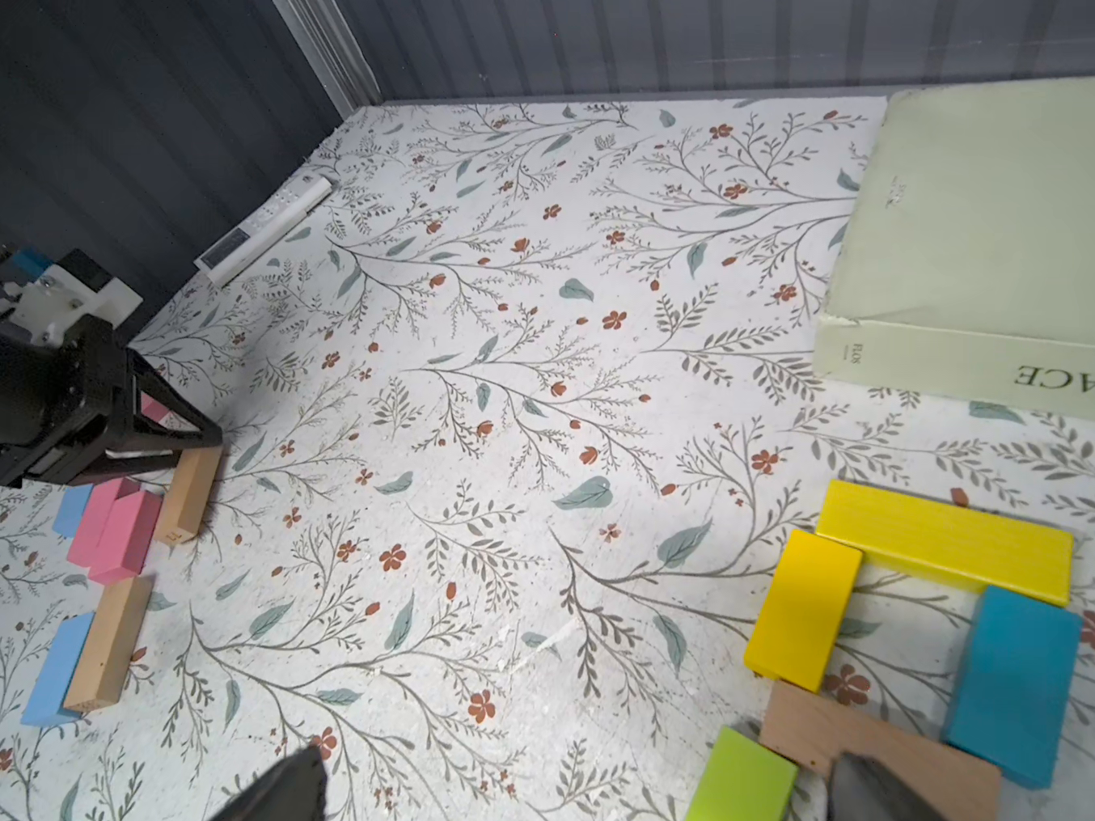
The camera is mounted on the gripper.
Suppose a coordinate system puts the teal block seen at (x=1019, y=655) at a lower x than the short yellow block seen at (x=787, y=649). Toward which image side, left or right, does x increase? -> left
Looking at a see-through print of this image from behind, is the teal block seen at (x=1019, y=655) to the right or left of the plain wood block seen at (x=813, y=730)? -> left
